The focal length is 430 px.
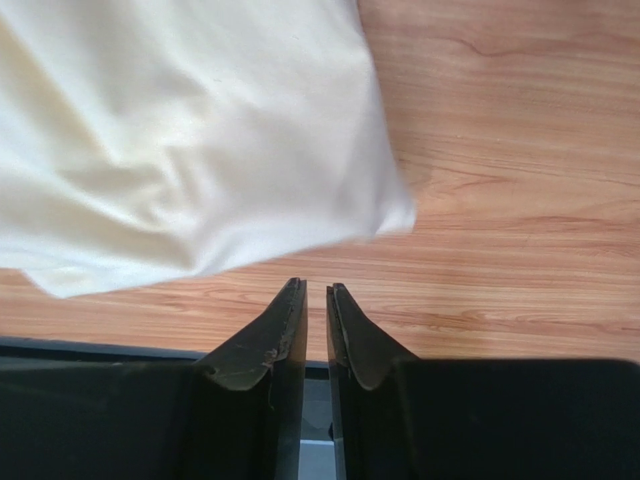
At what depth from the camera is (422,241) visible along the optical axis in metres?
0.252

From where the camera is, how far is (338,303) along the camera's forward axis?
11.8cm

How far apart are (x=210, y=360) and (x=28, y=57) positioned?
0.178 meters

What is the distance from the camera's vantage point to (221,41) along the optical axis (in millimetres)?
177

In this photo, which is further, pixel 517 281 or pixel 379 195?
pixel 517 281

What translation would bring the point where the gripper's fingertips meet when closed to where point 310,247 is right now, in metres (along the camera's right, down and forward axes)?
(-0.004, -0.013, 0.107)

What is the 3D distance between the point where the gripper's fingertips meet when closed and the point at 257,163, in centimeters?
9.3

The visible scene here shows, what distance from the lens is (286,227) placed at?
24.6 cm

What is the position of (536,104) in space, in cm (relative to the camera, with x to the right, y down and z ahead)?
(9.7, -6.1, 19.2)

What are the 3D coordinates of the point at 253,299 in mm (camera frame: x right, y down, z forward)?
(-46, 40, 293)

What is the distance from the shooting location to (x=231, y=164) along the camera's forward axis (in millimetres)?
219

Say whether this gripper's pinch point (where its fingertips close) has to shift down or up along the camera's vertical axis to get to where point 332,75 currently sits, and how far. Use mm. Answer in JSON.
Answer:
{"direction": "up", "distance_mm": 88}

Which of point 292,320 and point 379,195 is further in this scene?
point 379,195

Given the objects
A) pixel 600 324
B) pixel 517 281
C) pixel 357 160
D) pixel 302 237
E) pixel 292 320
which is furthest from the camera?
pixel 600 324

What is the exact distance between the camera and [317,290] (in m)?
0.285

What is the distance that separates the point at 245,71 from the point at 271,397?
0.508ft

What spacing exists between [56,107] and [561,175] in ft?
0.817

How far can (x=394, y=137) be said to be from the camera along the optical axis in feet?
0.677

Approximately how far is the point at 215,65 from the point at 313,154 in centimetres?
6.1

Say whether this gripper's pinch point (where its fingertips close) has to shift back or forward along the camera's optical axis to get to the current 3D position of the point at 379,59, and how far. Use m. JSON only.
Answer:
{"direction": "forward", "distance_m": 0.031}

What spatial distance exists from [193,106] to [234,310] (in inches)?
6.00

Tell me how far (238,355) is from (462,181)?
17.3 cm

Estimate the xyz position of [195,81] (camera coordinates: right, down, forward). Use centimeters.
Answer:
(-5.5, -7.0, 18.9)

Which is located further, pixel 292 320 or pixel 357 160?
pixel 357 160

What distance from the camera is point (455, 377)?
0.034 m

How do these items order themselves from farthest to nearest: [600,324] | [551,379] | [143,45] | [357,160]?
1. [600,324]
2. [357,160]
3. [143,45]
4. [551,379]

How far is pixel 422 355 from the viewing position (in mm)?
335
